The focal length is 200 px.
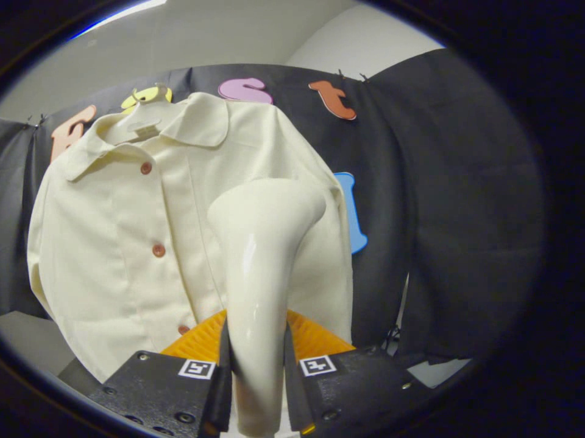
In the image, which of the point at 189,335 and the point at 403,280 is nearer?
the point at 189,335

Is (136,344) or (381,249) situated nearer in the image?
(136,344)

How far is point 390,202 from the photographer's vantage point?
0.740 metres

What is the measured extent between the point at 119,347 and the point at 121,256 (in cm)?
12.8

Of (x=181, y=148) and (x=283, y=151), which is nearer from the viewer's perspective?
(x=181, y=148)

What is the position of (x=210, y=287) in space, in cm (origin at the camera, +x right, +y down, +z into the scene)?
(-7.7, 7.6, 17.0)

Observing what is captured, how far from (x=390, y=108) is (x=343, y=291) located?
3.411 ft

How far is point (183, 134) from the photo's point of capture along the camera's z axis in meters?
0.185

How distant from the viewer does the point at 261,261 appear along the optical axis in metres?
0.110

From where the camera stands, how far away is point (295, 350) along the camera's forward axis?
8.1 centimetres

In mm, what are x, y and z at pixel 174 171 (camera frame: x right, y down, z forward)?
(-121, -59, 178)

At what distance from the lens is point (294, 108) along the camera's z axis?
658mm

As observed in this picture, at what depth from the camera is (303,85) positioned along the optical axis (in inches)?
27.79

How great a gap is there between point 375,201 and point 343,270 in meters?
0.595

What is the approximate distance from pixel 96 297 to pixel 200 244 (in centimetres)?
14.5

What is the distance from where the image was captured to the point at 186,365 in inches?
2.03

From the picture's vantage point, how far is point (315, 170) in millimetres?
243
